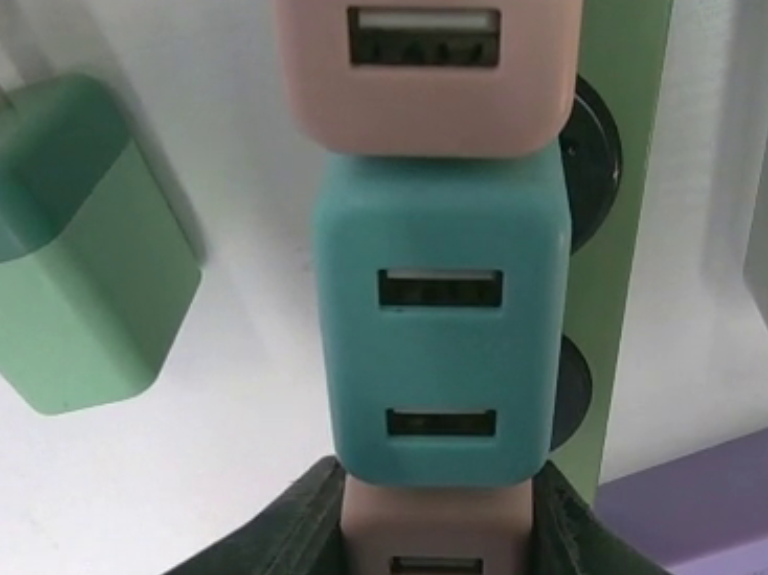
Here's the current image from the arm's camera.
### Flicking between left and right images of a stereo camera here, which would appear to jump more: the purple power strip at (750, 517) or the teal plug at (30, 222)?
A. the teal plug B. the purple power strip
A

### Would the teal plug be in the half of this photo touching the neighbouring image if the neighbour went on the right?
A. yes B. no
B

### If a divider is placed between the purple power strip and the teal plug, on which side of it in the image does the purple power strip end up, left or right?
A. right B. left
A

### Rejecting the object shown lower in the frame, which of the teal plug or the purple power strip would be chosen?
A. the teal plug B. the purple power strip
A

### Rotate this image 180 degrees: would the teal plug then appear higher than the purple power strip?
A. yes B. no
B

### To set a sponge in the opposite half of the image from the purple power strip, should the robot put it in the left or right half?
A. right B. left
B

